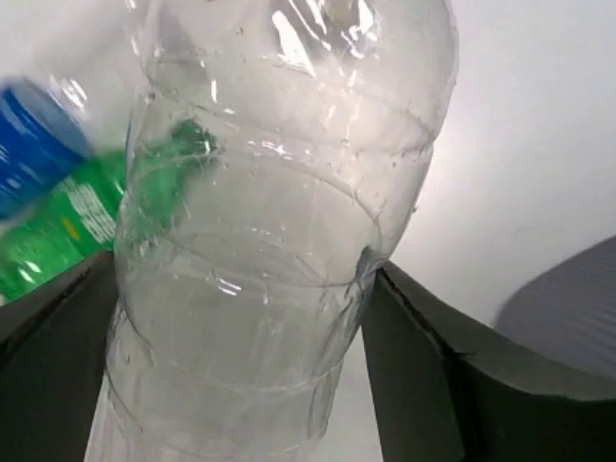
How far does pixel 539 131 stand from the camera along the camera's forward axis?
14.48 inches

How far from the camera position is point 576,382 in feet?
0.234

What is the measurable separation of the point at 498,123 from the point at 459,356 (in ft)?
1.027

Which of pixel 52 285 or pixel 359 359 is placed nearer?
pixel 52 285

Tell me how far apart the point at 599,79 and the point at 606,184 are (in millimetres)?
67

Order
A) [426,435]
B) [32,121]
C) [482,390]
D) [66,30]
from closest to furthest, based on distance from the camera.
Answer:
1. [482,390]
2. [426,435]
3. [32,121]
4. [66,30]

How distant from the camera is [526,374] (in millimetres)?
75

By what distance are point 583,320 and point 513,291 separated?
3.34 inches

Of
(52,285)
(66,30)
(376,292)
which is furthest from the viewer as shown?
(66,30)

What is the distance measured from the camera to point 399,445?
111mm

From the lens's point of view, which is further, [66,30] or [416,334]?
[66,30]

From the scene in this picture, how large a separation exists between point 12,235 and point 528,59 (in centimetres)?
34.1

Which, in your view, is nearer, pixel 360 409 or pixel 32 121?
pixel 32 121

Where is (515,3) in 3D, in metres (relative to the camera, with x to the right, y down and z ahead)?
(0.133, -0.145, 0.361)

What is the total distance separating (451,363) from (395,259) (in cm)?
29.3

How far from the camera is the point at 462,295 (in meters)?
0.375

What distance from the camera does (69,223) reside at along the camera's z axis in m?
0.312

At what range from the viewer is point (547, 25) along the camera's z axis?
0.363 metres

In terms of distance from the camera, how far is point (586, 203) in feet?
1.219

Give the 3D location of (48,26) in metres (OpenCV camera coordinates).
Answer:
(-0.174, -0.137, 0.357)

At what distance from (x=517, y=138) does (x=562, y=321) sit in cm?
12.4

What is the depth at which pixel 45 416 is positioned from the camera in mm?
96

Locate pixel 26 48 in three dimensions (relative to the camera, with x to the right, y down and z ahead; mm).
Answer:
(-189, -123, 358)
